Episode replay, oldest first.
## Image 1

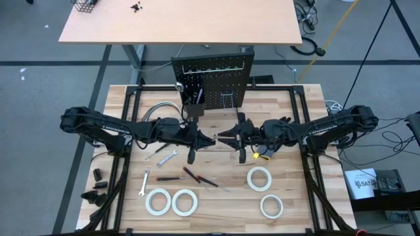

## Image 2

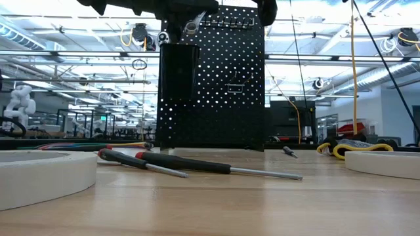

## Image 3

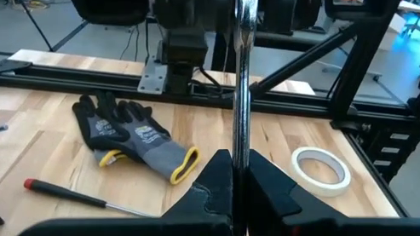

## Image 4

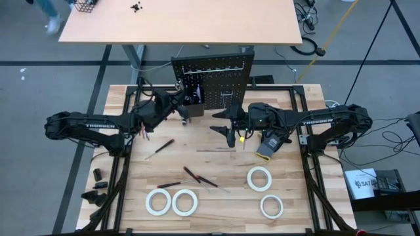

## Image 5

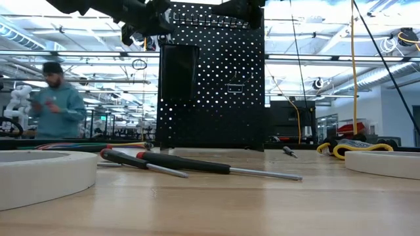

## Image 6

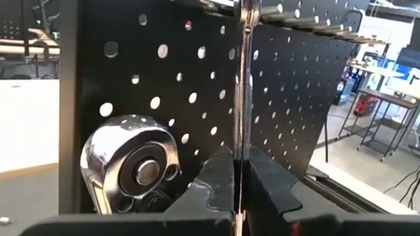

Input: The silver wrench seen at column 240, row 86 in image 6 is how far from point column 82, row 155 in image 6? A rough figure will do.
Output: About 7 cm
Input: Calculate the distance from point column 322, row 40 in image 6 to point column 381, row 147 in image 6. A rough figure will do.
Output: About 386 cm
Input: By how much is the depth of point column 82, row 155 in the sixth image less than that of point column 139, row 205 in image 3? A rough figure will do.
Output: 26 cm
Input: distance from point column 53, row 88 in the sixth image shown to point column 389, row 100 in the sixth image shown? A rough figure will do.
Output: About 352 cm
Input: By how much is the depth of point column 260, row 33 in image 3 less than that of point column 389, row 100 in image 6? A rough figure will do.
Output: 219 cm
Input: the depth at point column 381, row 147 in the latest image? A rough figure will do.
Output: About 346 cm
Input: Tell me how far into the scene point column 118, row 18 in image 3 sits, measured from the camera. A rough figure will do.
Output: About 16 cm
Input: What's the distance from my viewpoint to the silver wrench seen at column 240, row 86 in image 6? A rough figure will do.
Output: About 9 cm
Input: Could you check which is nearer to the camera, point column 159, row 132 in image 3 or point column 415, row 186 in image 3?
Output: Point column 159, row 132 in image 3
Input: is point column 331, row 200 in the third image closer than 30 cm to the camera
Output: No
